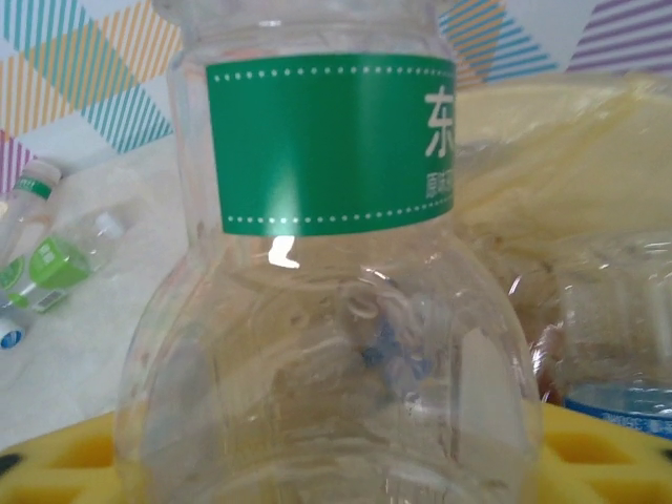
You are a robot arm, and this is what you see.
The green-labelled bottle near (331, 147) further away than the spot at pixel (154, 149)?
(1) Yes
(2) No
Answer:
2
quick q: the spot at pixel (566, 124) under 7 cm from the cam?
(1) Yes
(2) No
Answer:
2
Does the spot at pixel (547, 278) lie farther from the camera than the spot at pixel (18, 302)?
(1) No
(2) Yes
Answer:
1
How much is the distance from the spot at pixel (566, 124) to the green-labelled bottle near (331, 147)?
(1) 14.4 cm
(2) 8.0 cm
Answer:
1
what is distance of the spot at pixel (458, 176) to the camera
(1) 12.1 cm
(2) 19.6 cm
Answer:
2
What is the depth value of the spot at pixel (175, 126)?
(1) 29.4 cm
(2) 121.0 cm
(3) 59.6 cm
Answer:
3
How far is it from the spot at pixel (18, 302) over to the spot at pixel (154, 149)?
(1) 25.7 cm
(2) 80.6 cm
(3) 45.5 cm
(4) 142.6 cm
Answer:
1
